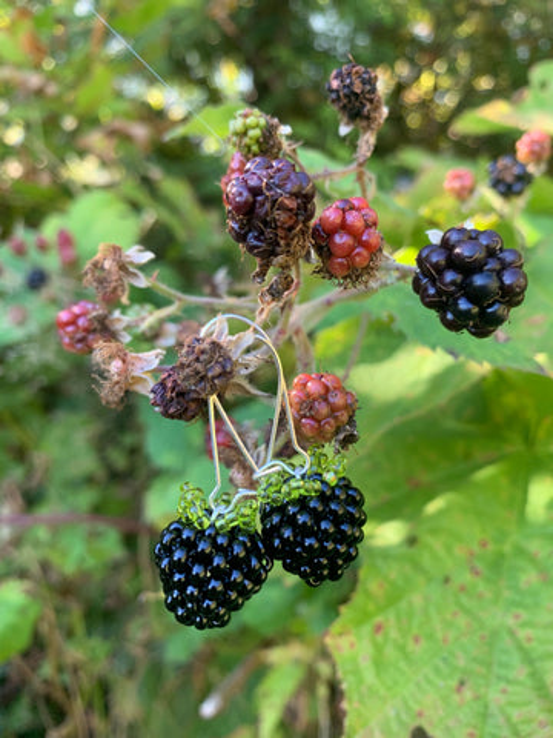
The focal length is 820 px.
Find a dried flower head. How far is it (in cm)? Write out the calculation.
Position in the image: (115, 271)
Endpoints: (86, 286), (151, 252)
Size in pixels = √((151 − 86)² + (286 − 252)²) = 73 px
Physical size ≈ 1.5 cm
Depth = focal length × physical size ÷ size in pixels = 820 × 1.5 ÷ 73 = 16.8 cm
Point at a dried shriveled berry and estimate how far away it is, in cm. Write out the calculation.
Position in the image: (194, 378)
Endpoints: (162, 414), (223, 346)
Size in pixels = √((223 − 162)² + (414 − 346)²) = 91 px
Physical size ≈ 1.5 cm
Depth = focal length × physical size ÷ size in pixels = 820 × 1.5 ÷ 91 = 13.5 cm
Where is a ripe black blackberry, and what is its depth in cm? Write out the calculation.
Position in the image: (271, 212)
Endpoints: (263, 280), (266, 157)
Size in pixels = √((266 − 263)² + (280 − 157)²) = 123 px
Physical size ≈ 1.9 cm
Depth = focal length × physical size ÷ size in pixels = 820 × 1.9 ÷ 123 = 12.7 cm
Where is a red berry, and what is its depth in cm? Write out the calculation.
Position in the image: (347, 240)
Endpoints: (347, 199), (351, 282)
Size in pixels = √((351 − 347)² + (282 − 199)²) = 83 px
Physical size ≈ 1.4 cm
Depth = focal length × physical size ÷ size in pixels = 820 × 1.4 ÷ 83 = 13.8 cm
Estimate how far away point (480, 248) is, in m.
0.131
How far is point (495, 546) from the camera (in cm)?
20.2
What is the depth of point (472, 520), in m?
0.208
